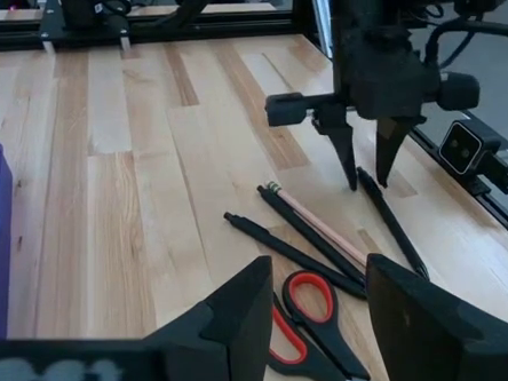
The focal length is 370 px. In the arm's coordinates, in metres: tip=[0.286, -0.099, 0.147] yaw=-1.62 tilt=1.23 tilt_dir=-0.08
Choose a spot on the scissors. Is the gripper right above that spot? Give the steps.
Scissors: at (334, 368)
Going straight down, the gripper lands: below the picture
Offset right in the picture ≈ 0.029 m
Offset up in the picture ≈ 0.043 m
Picture right, in the arm's axes = (cos(yaw), sin(yaw)) = (cos(-1.62), sin(-1.62)) = (-0.049, -0.999)
Picture up, in the arm's axes = (-sin(yaw), cos(yaw)) = (0.999, -0.049)
Move = offset right × picture right + offset up × picture up = 0.029 × (-0.049, -0.999) + 0.043 × (0.999, -0.049) = (0.042, -0.031) m
New position = tip + move = (0.286, -0.099) + (0.042, -0.031) = (0.328, -0.130) m
Distance to move = √(0.042² + (-0.031)²) = 0.052 m
Lined up (within 0.02 m)? 0.052 ≥ 0.02, so no
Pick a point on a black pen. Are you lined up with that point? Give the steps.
Black pen: at (243, 222)
Going straight down, the gripper lands: below the picture
Offset right in the picture ≈ -0.040 m
Offset up in the picture ≈ 0.167 m
Picture right, in the arm's axes = (cos(yaw), sin(yaw)) = (cos(-1.62), sin(-1.62)) = (-0.049, -0.999)
Picture up, in the arm's axes = (-sin(yaw), cos(yaw)) = (0.999, -0.049)
Move = offset right × picture right + offset up × picture up = -0.040 × (-0.049, -0.999) + 0.167 × (0.999, -0.049) = (0.169, 0.032) m
New position = tip + move = (0.286, -0.099) + (0.169, 0.032) = (0.455, -0.067) m
Distance to move = √(0.169² + 0.032²) = 0.172 m
Lined up (within 0.02 m)? 0.172 ≥ 0.02, so no
